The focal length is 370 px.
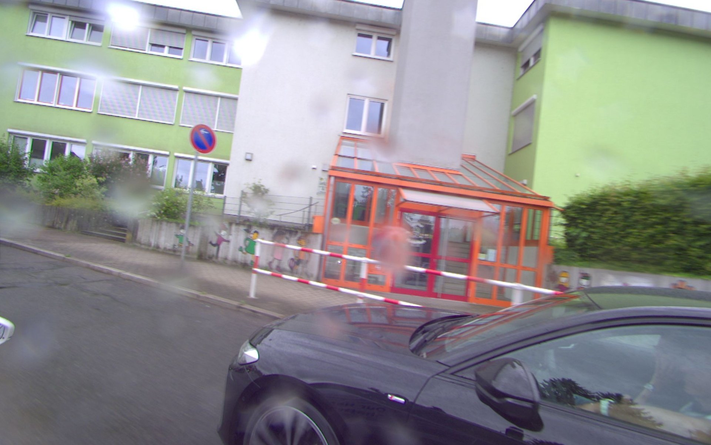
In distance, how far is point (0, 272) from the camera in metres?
6.49

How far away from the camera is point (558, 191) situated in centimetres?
1367

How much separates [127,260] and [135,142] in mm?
11580

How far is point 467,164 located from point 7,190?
63.6ft

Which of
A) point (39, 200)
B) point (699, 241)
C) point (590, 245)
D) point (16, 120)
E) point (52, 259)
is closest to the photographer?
point (699, 241)

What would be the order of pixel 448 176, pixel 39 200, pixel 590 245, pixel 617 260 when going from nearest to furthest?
pixel 617 260, pixel 590 245, pixel 448 176, pixel 39 200

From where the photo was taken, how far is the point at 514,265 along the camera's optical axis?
981 centimetres

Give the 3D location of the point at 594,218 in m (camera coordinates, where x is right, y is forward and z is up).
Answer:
(5.90, 9.10, 0.33)

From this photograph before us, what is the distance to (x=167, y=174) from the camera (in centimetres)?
1813

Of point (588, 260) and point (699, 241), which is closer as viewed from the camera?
point (699, 241)

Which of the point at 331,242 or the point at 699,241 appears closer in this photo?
the point at 699,241

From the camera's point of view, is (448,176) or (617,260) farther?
(448,176)

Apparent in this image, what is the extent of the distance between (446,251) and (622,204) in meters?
4.88

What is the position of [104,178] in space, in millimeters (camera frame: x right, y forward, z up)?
(-10517, 15206, 2144)

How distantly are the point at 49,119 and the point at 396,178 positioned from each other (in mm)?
18569

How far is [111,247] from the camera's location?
11.0 m

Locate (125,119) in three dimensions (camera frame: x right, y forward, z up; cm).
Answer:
(-1151, 1814, 540)

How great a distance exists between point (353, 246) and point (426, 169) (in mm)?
3819

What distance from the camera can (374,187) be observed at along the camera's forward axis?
378 inches

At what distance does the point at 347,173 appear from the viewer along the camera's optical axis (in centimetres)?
945

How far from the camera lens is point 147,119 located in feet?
59.8

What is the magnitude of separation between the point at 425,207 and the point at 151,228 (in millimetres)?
8541

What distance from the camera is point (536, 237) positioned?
1162 cm
